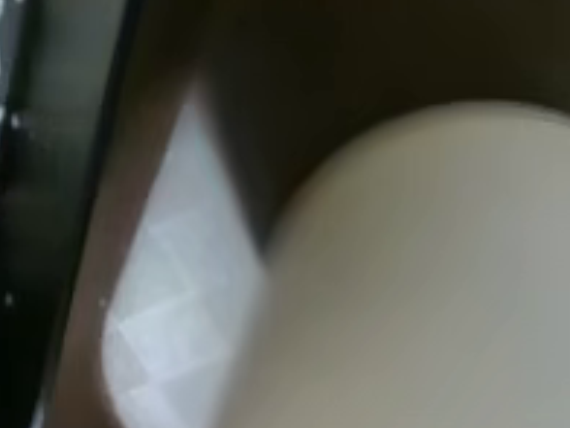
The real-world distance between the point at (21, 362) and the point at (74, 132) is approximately 0.031 m.
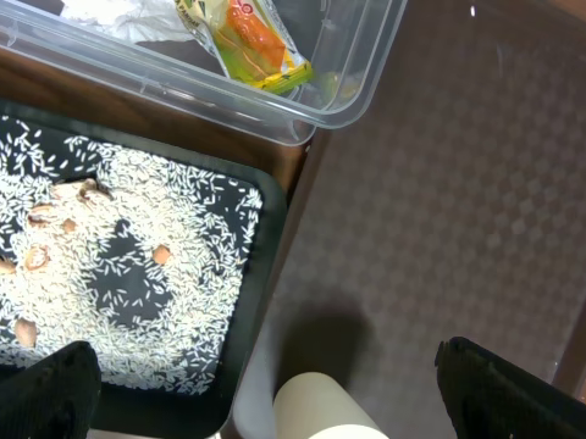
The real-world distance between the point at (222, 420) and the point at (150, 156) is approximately 0.194 m.
